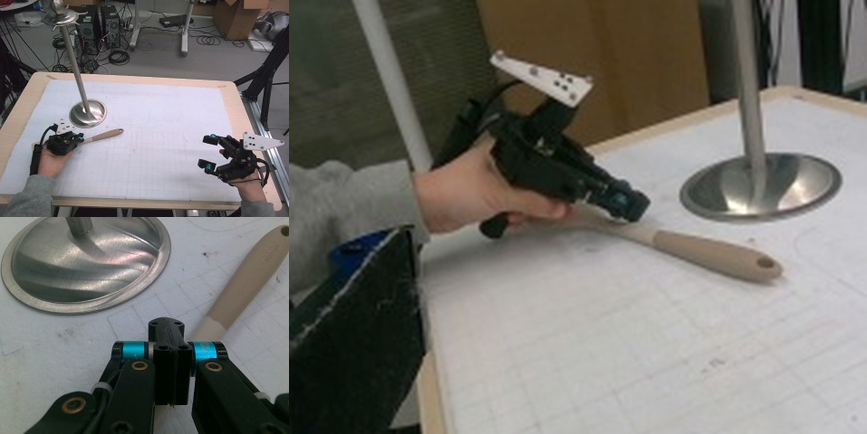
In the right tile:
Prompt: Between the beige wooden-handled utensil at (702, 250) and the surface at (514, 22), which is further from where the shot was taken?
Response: the surface at (514, 22)

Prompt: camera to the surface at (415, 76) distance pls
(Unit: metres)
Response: Depth: 2.73 m.

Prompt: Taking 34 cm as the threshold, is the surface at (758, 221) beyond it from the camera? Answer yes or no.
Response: yes

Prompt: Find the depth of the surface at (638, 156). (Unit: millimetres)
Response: Somewhere near 701 mm.

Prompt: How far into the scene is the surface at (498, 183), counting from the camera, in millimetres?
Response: Looks like 489 mm.

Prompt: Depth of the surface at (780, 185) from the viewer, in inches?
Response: The depth is 20 in.

